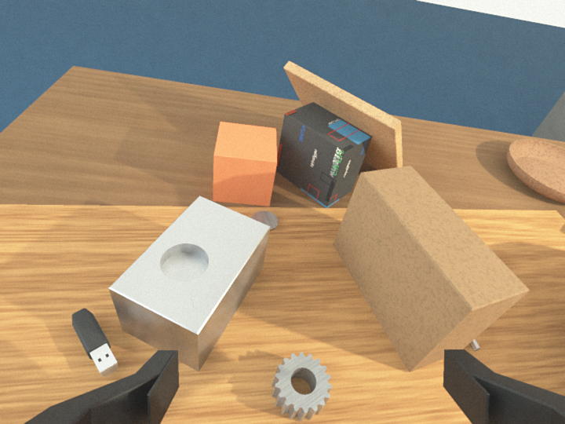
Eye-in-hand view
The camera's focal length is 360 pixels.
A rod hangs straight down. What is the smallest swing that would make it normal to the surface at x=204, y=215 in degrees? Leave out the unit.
0

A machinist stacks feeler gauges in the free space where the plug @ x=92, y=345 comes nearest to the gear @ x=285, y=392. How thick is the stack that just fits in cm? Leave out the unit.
7.5

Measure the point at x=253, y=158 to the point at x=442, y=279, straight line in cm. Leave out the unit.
13.9

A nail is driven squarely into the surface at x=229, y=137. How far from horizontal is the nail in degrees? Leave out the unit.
90

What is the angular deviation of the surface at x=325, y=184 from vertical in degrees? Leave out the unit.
0

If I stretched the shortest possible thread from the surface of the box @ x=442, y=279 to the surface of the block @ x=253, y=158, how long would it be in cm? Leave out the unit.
5.7

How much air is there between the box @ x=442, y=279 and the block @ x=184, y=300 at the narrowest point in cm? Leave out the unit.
5.5

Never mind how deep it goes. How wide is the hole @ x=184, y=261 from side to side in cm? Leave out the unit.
2.3

